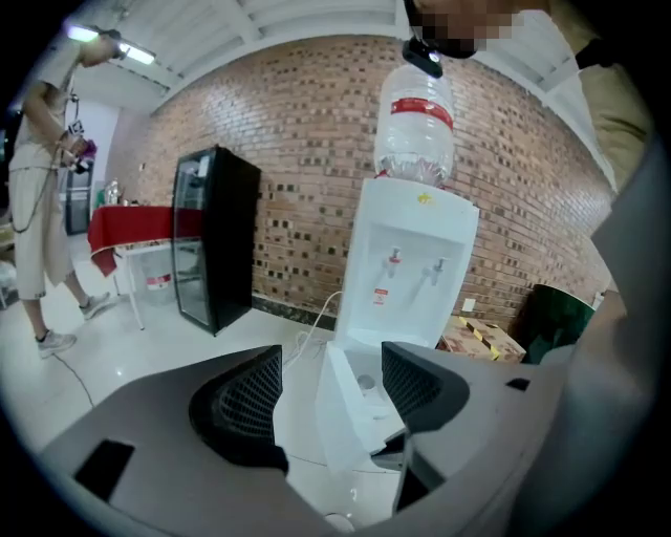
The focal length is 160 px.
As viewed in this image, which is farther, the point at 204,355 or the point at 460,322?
the point at 460,322

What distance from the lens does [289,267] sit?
1.06 meters

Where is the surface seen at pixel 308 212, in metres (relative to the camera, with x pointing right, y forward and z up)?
(-0.158, 0.953, 0.346)

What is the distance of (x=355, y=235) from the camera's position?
33.7cm

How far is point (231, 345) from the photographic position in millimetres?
768

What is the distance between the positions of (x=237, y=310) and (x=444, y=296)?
1181mm

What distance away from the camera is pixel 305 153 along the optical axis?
869 millimetres

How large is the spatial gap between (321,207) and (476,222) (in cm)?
80.9

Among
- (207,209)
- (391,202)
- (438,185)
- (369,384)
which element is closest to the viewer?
(391,202)

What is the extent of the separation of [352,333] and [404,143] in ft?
1.70

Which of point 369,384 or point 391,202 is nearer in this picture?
point 391,202

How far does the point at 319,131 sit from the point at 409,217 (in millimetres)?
947

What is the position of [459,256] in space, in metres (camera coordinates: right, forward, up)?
(0.291, 0.310, 0.026)

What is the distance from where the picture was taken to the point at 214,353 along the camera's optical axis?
67.4cm

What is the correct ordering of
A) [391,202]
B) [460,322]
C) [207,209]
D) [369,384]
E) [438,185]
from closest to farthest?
[391,202]
[438,185]
[369,384]
[207,209]
[460,322]

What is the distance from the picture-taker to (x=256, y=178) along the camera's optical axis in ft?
2.98

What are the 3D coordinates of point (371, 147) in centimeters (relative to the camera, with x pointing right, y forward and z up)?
(22.3, 79.1, 71.2)

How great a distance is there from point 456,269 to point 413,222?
6.04 inches

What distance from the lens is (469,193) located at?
0.74m

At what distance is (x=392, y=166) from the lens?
36.5 cm

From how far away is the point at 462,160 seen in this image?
698mm

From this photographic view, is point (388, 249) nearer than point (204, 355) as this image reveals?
Yes

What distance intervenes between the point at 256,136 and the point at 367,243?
1237 mm
